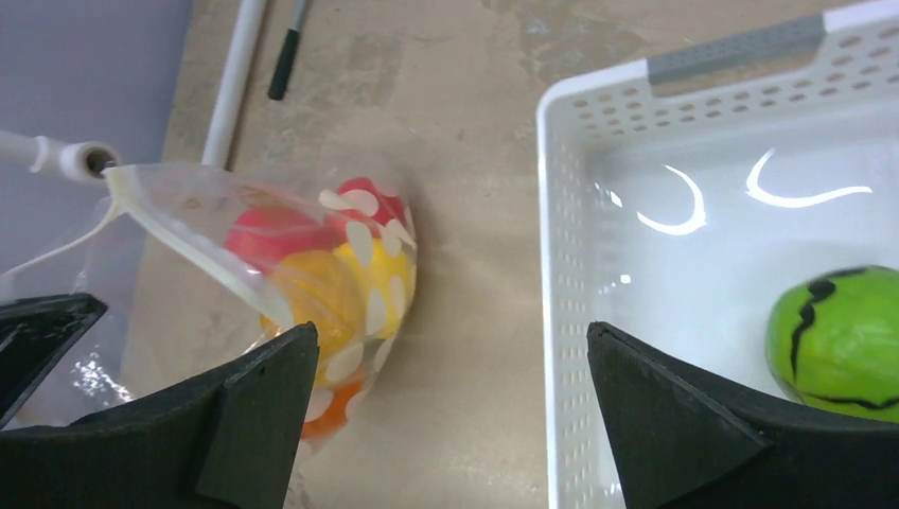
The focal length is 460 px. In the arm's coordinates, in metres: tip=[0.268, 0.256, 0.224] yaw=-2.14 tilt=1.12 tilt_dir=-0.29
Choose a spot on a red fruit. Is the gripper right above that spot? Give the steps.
Red fruit: at (272, 232)
Going straight down, the gripper lands at: (575, 355)
Gap right in the image ≈ -0.157 m
Gap up in the image ≈ 0.074 m
Image right, in the arm's axes = (cos(yaw), sin(yaw)) = (cos(-2.14), sin(-2.14)) = (-0.539, -0.842)
Image up, in the arm's axes = (-sin(yaw), cos(yaw)) = (0.842, -0.539)
Move = gap right · image right + gap up · image up = -0.157 · (-0.539, -0.842) + 0.074 · (0.842, -0.539) = (0.147, 0.092) m
Goal = tip + move = (0.268, 0.256) + (0.147, 0.092) = (0.415, 0.348) m
Length of the move = √(0.147² + 0.092²) = 0.173 m
Lined up (within 0.02 m)? 0.173 ≥ 0.02, so no
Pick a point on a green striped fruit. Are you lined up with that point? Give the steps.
Green striped fruit: at (831, 347)
Going straight down, the gripper lands at: (575, 355)
Gap right in the image ≈ 0.120 m
Gap up in the image ≈ 0.002 m
Image right, in the arm's axes = (cos(yaw), sin(yaw)) = (cos(-2.14), sin(-2.14)) = (-0.539, -0.842)
Image up, in the arm's axes = (-sin(yaw), cos(yaw)) = (0.842, -0.539)
Move = gap right · image right + gap up · image up = 0.120 · (-0.539, -0.842) + 0.002 · (0.842, -0.539) = (-0.063, -0.102) m
Goal = tip + move = (0.268, 0.256) + (-0.063, -0.102) = (0.205, 0.154) m
Length of the move = √((-0.063)² + (-0.102)²) = 0.120 m
Lined up (within 0.02 m)? 0.120 ≥ 0.02, so no
